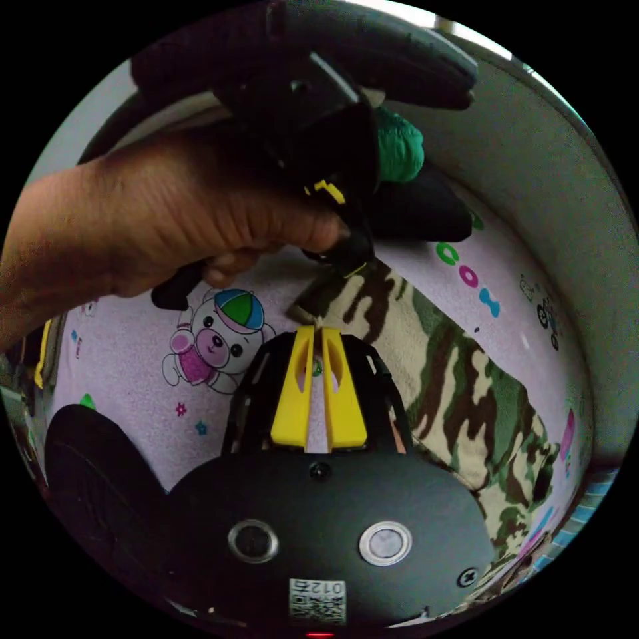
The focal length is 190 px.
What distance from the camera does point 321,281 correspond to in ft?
0.639

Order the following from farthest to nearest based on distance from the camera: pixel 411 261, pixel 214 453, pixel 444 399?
1. pixel 411 261
2. pixel 444 399
3. pixel 214 453

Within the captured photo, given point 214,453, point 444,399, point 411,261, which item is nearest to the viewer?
point 214,453

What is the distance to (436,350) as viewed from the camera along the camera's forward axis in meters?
0.176

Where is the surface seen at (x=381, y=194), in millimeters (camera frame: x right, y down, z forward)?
(62, -131, 158)

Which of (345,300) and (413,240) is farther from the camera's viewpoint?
(413,240)

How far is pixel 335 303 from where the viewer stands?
0.188 metres

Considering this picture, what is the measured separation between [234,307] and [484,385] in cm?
29.6

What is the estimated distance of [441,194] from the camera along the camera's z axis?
0.525ft

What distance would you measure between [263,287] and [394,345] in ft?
0.485

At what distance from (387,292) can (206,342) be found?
201 millimetres

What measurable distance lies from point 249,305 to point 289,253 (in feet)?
0.246

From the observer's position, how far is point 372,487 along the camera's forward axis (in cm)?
3.8

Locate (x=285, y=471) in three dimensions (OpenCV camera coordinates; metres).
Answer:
(-0.010, 0.041, 0.042)

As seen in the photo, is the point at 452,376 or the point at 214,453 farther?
the point at 452,376

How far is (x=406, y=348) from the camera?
0.176 metres

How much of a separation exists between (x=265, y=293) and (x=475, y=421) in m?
0.273

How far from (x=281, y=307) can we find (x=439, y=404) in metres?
0.190

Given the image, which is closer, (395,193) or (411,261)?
(395,193)

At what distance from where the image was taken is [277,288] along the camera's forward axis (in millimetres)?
192

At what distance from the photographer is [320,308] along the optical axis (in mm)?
185

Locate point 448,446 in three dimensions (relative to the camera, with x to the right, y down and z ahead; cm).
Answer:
(13.3, 12.7, 14.0)

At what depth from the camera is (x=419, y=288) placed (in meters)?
0.199
